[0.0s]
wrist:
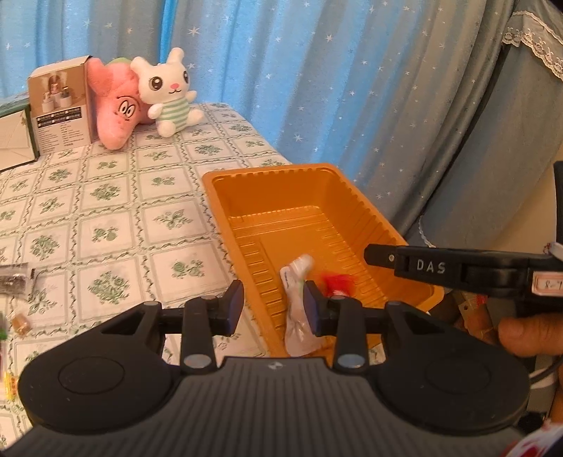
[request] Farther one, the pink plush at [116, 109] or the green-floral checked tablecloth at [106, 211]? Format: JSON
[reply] {"result": "pink plush"}
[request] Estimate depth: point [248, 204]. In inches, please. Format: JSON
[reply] {"result_in": 14.9}
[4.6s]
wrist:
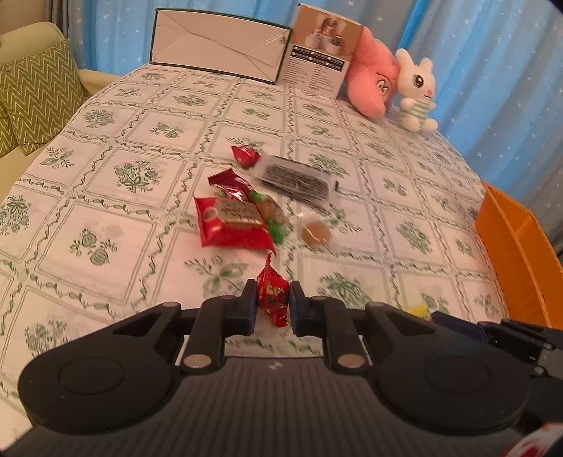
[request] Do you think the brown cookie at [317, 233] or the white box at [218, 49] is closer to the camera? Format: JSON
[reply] {"result": "brown cookie"}
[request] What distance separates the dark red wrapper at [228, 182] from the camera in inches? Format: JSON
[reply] {"result_in": 9.0}
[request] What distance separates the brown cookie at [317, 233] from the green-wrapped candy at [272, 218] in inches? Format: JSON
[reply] {"result_in": 1.7}
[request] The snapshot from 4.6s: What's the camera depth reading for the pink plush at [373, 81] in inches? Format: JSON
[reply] {"result_in": 18.7}
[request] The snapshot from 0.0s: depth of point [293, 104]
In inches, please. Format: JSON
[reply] {"result_in": 32.8}
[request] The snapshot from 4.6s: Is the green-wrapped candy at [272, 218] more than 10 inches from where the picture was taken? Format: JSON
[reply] {"result": false}
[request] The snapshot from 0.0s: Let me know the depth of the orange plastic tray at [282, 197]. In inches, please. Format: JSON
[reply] {"result_in": 15.7}
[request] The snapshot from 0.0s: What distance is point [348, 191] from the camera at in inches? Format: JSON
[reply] {"result_in": 15.0}
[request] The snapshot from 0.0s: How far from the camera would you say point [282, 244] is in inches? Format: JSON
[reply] {"result_in": 14.2}
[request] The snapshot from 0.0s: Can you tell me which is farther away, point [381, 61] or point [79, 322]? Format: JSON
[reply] {"result": "point [381, 61]"}
